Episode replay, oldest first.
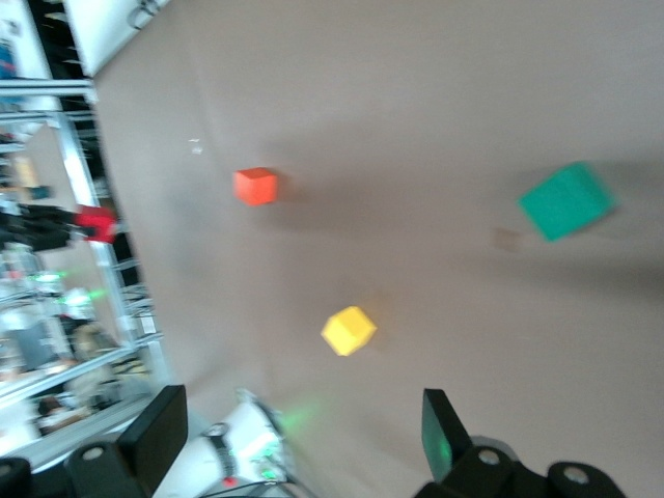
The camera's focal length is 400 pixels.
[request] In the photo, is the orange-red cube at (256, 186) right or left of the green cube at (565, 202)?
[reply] left
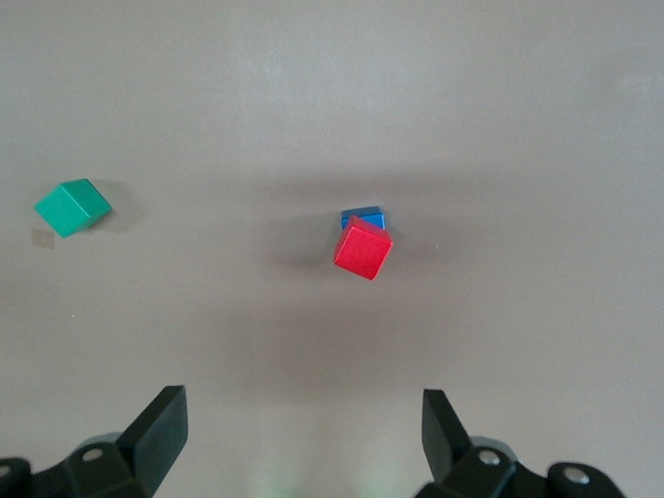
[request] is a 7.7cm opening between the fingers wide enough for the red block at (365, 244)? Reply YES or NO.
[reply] YES
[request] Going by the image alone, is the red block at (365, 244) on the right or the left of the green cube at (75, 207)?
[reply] right
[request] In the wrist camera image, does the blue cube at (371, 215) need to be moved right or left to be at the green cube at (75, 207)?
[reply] left
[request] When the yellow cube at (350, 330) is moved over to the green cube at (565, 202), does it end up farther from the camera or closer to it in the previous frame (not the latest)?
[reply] closer
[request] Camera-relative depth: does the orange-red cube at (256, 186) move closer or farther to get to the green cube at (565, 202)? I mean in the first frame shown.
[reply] closer
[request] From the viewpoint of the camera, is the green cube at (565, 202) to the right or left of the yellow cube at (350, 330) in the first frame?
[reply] right
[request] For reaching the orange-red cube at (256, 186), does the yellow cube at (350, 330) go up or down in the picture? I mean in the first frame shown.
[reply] up
